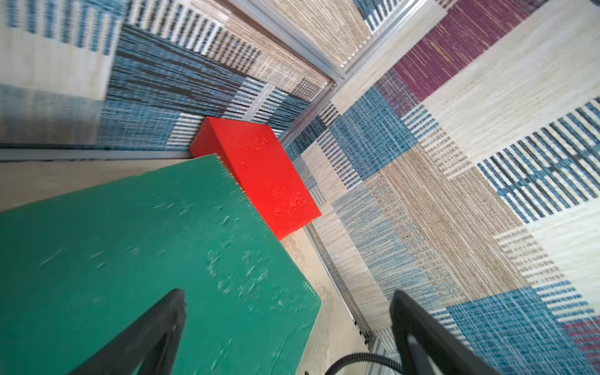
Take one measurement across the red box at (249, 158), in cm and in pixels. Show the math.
Real span ~ 36.9 cm
Endpoints: (207, 118), (312, 220)
Span in the image = sqrt((312 - 207)**2 + (220 - 118)**2) = 146 px
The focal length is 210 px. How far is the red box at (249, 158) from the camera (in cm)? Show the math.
Distance from the camera = focal length * real span / span in the image = 210 * 36.9 / 146 = 53.1 cm
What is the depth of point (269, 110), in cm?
65.5
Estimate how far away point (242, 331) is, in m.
0.20
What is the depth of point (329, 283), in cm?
67.7
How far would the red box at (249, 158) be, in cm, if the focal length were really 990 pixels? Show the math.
Distance from the camera = focal length * real span / span in the image = 990 * 36.9 / 146 = 250.2 cm
